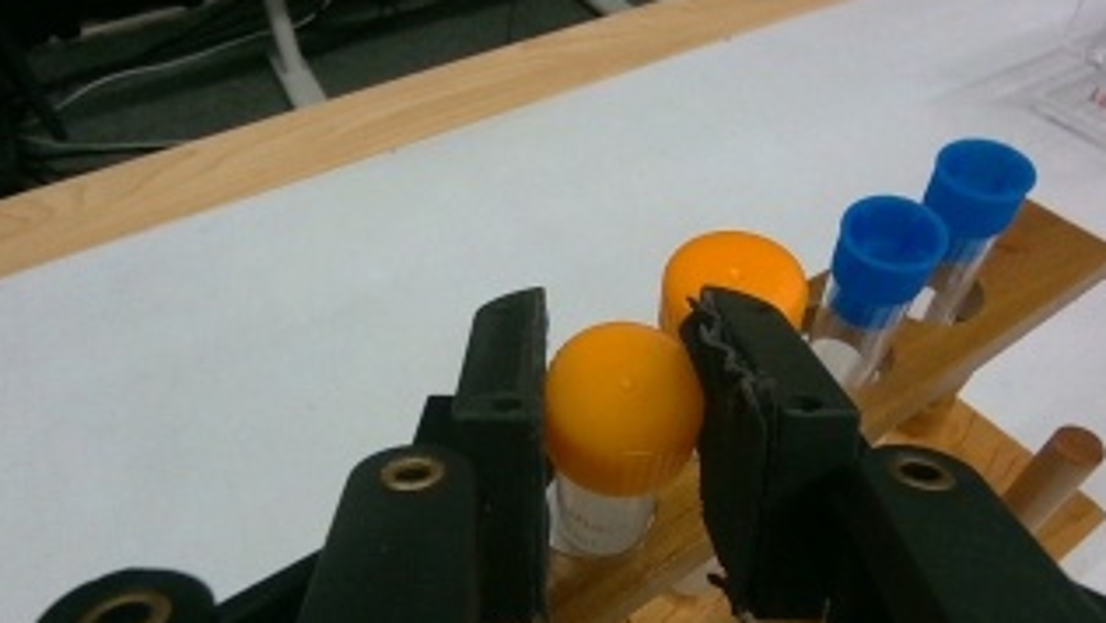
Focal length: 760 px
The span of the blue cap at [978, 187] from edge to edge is 1.5 centimetres.
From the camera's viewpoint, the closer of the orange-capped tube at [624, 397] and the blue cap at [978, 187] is the orange-capped tube.
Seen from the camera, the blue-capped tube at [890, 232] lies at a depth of 12.6 centimetres.
